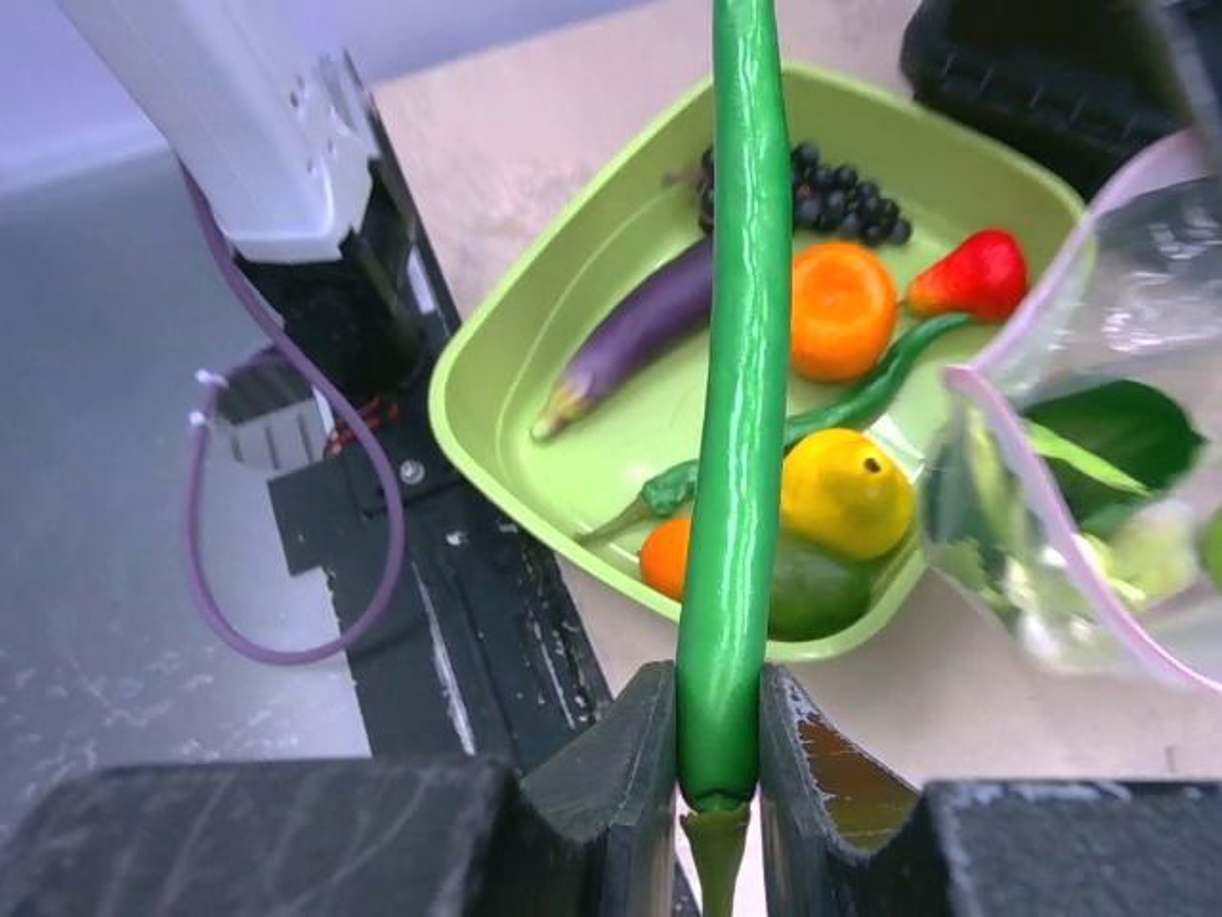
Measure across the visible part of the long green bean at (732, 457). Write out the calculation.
Real size ≈ 1.5 cm
Edges: (699, 456), (781, 460)
Size in pixels = √((781 - 699)² + (460 - 456)²) = 82 px
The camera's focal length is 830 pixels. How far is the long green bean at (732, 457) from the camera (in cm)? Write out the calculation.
Distance = focal length × real size / size in pixels = 830 × 1.5 / 82 = 15.2 cm
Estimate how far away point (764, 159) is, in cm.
16.0
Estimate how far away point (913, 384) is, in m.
0.529
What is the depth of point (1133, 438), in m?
0.258
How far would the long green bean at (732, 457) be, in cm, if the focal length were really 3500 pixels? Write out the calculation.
Distance = focal length × real size / size in pixels = 3500 × 1.5 / 82 = 64.0 cm
